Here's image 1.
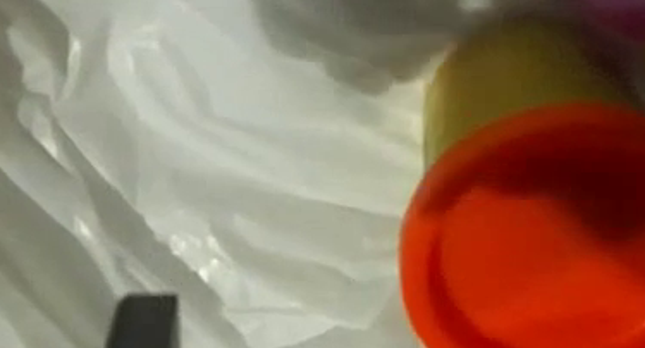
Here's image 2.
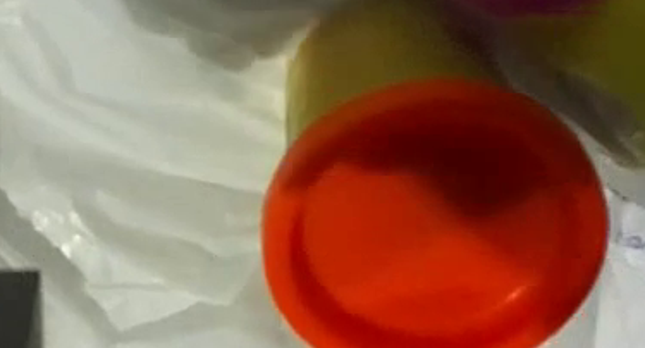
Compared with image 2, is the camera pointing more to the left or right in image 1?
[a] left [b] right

a

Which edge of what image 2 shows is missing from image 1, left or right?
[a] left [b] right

b

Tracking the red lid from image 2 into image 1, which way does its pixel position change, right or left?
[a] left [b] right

b

